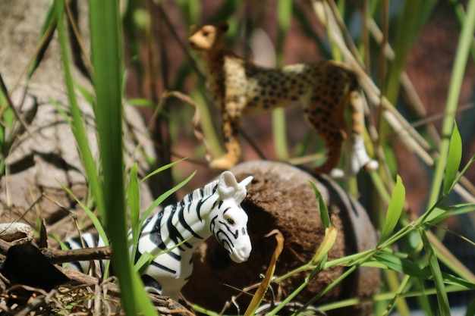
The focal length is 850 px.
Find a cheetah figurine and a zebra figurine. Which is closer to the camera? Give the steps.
Cheetah figurine: at (284, 92), depth: about 37.5 cm
Zebra figurine: at (189, 232), depth: about 30.4 cm
Comparison: 30.4 < 37.5
Closer: zebra figurine
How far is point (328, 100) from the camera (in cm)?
36.8
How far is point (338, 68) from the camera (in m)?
0.37
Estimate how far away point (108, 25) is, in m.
0.21
